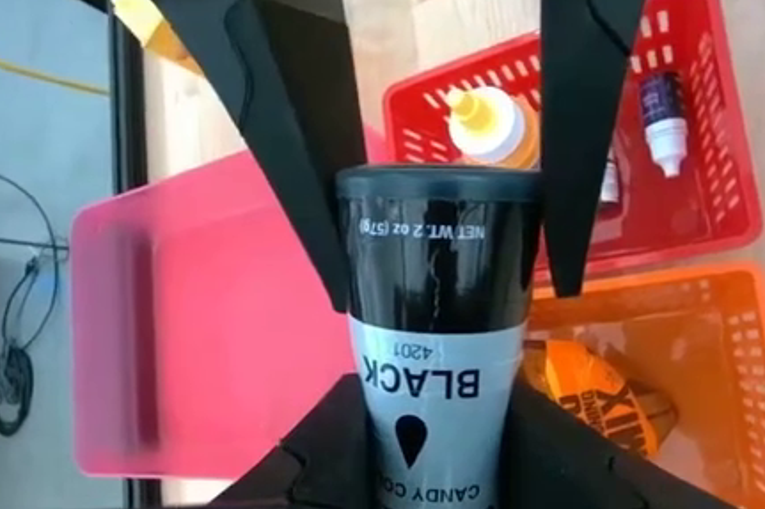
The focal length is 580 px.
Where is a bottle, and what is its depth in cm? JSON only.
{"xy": [661, 93], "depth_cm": 26.3}
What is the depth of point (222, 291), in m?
0.414
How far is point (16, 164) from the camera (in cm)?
215.2
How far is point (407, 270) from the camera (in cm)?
7.9
